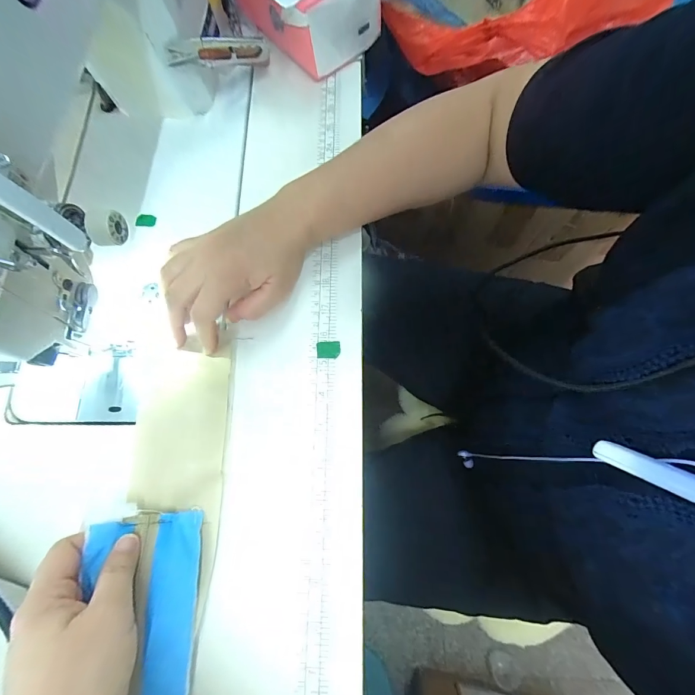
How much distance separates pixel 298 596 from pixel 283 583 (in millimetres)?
13

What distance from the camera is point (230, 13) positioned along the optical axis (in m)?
0.427

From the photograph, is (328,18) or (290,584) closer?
(290,584)

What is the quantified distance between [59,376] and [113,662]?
22.0cm

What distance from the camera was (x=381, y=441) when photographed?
570mm

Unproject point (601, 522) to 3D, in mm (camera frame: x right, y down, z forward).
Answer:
(154, 106, 206)

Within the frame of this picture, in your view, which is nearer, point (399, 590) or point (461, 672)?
point (399, 590)

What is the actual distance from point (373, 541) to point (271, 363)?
279 millimetres

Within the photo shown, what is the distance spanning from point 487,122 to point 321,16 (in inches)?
7.50

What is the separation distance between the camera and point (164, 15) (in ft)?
0.964

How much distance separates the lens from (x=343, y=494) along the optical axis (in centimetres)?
25.6

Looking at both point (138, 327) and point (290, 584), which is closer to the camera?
point (290, 584)

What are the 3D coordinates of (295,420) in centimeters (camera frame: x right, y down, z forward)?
(-4.1, 5.7, 26.7)

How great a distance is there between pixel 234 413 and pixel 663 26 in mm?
375

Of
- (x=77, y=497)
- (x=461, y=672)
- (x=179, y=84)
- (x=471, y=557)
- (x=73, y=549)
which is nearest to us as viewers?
(x=73, y=549)

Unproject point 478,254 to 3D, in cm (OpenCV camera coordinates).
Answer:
(24.6, -17.4, 63.6)

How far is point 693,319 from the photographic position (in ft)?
0.612

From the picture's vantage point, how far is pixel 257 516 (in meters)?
0.248

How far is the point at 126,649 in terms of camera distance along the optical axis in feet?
0.594

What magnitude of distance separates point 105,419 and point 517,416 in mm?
359

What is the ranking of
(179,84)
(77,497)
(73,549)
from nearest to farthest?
(73,549) → (77,497) → (179,84)

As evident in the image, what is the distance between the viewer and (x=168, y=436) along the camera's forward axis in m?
0.273

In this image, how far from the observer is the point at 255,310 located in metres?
0.270
